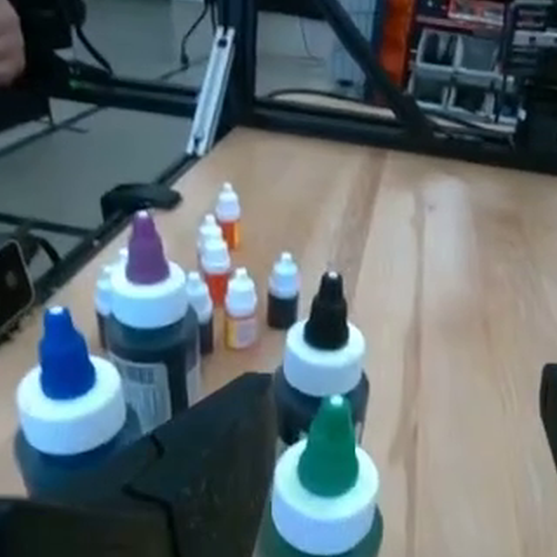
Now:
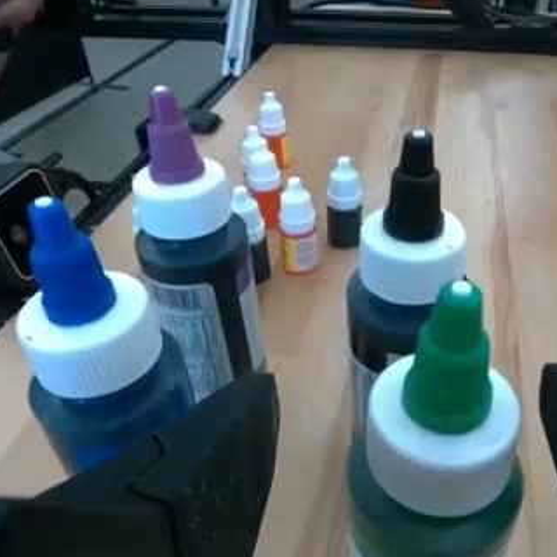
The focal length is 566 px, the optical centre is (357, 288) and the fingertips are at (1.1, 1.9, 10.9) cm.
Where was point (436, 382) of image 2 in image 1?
[319, 461]
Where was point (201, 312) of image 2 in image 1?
[154, 385]
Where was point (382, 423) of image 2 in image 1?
[281, 487]
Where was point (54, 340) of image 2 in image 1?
[45, 409]
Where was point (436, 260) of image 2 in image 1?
[338, 366]
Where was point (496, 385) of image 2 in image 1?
[363, 464]
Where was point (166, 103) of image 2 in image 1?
[146, 225]
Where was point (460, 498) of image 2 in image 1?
[332, 542]
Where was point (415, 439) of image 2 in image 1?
[303, 499]
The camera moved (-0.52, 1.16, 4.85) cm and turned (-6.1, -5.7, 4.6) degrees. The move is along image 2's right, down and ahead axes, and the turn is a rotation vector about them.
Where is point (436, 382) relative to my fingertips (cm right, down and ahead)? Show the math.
Match in image 1: (319, 461)
Lens distortion: small
Corrected for the turn = (319, 461) rotated by (6.1, 5.7, -4.6) degrees = (387, 397)
Parallax in x = 387 - 436 = -49 px
Pixels from centre = 387 - 357 = 30 px
Depth = (focal length × move right - pixels from centre × move ahead) / parallax = (566 × (-0.52) - 30 × 4.85) / (-49) = (-294.32 - 145.5) / (-49) = -439.82 / (-49) = 9.0 cm
Right of the camera = (x - centre x) × depth / focal length = (436 - 357) × 9.0 / 566 = 1.3 cm
Down from the camera = (y - centre y) × depth / focal length = (382 - 288) × 9.0 / 566 = 1.5 cm
Offset = (right, down, depth) - fingertips = (1.3, 1.5, 9.0) - (1.1, 1.9, 10.9) = (0.2, -0.4, -1.9) cm
Would the fingertips close on that exact spot? maybe
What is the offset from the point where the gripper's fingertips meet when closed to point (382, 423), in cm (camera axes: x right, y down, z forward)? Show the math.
Match in image 1: (281, 487)
Lens distortion: small
Corrected for the turn = (281, 487) rotated by (6.1, 5.7, -4.6) degrees = (352, 423)
Parallax in x = 352 - 382 = -30 px
Pixels from centre = 352 - 357 = -5 px
Depth = (focal length × move right - pixels from centre × move ahead) / parallax = (566 × (-0.52) - (-5) × 4.85) / (-30) = (-294.32 - (-24.25)) / (-30) = -270.07 / (-30) = 9.0 cm
Right of the camera = (x - centre x) × depth / focal length = (382 - 357) × 9.0 / 566 = 0.4 cm
Down from the camera = (y - centre y) × depth / focal length = (423 - 288) × 9.0 / 566 = 2.1 cm
Offset = (right, down, depth) - fingertips = (0.4, 2.1, 9.0) - (1.1, 1.9, 10.9) = (-0.7, 0.2, -1.9) cm
Would the fingertips close on that exact spot? yes
